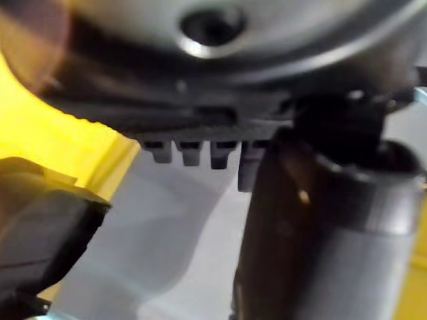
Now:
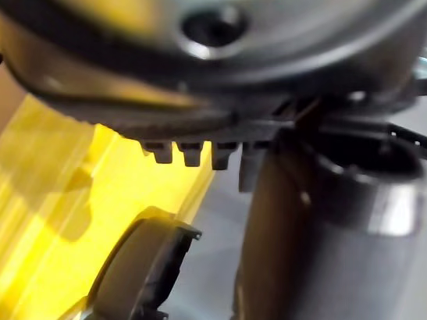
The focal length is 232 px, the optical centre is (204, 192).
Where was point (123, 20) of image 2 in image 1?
moved
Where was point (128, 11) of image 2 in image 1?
moved
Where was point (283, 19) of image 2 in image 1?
moved
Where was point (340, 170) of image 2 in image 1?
on the gripper
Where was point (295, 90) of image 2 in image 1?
on the gripper
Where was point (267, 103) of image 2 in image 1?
on the gripper
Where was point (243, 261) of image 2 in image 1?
on the gripper
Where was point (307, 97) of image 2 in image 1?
on the gripper
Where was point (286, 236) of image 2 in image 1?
on the gripper
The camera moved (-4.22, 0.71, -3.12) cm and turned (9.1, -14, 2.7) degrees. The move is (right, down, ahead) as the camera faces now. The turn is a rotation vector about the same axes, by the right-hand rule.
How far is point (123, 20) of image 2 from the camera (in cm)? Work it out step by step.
In image 1: it moved, so can't triangulate
Depth by eye ≈ 4.2 cm
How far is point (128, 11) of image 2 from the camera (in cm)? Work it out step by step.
In image 1: it moved, so can't triangulate
Depth by eye ≈ 4.1 cm
